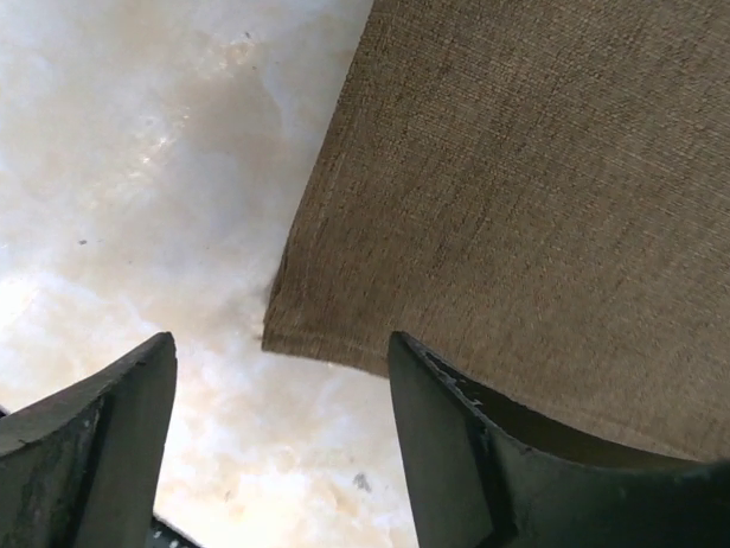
Operator: In this wrist-cam shot, is the cloth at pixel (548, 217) right of the fingers? Yes or no?
Robot: yes
Operator: Compute the depth of the cloth in camera coordinates. In centimeters, please.
Robot: 16.3 centimeters
